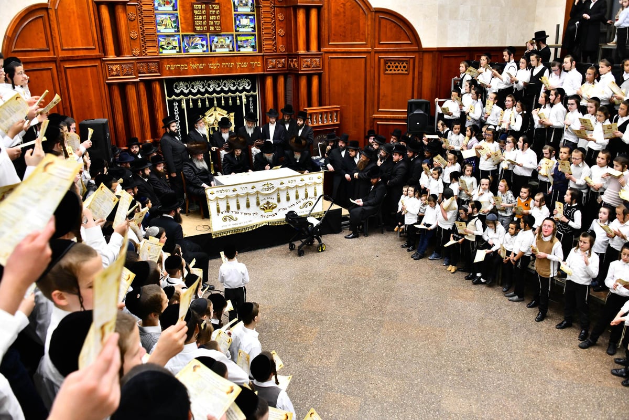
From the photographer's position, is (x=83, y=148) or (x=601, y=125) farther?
(x=601, y=125)

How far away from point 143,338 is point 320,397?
2.84 metres

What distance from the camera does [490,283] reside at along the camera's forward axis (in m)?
8.43

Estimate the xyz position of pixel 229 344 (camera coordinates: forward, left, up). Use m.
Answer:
(4.84, 0.82, -1.30)

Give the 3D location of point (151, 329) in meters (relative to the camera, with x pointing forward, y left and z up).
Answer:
(3.68, 1.20, -0.88)

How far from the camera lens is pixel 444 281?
862 cm

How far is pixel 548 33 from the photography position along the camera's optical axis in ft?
43.9

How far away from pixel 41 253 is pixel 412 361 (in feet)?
18.7

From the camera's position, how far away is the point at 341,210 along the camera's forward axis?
35.7 ft

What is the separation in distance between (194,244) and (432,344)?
4.22 metres

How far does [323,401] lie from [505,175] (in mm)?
5824

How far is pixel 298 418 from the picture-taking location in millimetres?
5562

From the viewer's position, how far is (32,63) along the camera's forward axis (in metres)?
9.67

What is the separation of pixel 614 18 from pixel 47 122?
12361 mm

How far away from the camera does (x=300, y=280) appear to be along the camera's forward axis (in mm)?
8672

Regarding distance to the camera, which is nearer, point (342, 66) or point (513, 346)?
point (513, 346)

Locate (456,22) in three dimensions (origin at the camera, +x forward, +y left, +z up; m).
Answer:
(12.59, -3.57, 4.70)

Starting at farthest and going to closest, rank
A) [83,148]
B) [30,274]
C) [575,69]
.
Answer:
[575,69] → [83,148] → [30,274]

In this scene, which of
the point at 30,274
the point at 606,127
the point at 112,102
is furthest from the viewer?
the point at 112,102

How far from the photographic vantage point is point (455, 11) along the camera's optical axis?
12523 mm

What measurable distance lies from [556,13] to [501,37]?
1501mm

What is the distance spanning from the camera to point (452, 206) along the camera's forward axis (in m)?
9.15

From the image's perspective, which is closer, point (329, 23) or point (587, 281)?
point (587, 281)
